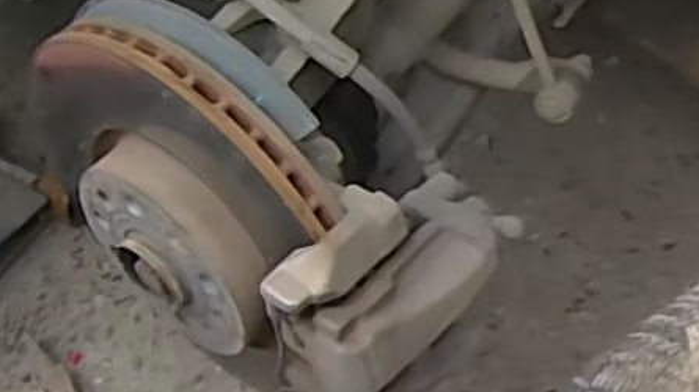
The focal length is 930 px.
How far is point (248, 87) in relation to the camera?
495 millimetres

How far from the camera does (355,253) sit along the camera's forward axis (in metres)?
0.489

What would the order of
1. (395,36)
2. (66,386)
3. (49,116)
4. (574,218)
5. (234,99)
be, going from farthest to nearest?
1. (574,218)
2. (66,386)
3. (395,36)
4. (49,116)
5. (234,99)

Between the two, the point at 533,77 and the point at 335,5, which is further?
the point at 533,77

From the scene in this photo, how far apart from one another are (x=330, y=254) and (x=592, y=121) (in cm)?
71.9

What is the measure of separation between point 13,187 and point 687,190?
754 mm

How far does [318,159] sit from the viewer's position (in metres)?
0.540

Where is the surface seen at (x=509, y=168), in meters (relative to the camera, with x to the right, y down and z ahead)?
(0.192, -0.032, 1.141)

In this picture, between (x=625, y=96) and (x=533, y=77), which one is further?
(x=625, y=96)

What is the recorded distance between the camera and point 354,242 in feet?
1.599

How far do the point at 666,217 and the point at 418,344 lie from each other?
62.9 cm

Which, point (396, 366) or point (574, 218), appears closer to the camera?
point (396, 366)

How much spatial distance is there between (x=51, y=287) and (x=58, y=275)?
1.6 centimetres

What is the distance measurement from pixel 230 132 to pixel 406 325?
146 millimetres

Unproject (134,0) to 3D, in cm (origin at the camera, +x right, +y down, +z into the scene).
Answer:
(-12.2, -11.0, 52.6)

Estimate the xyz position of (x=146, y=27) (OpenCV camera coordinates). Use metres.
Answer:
(-0.111, -0.092, 0.507)

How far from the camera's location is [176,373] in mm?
940

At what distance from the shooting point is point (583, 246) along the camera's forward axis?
104.9 centimetres

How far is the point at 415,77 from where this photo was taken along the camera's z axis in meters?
0.783

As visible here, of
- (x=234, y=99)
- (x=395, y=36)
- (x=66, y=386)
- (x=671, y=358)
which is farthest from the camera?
(x=66, y=386)

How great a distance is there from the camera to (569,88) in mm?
695

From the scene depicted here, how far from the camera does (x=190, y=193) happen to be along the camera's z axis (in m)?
0.525

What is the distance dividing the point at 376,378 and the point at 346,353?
0.097ft
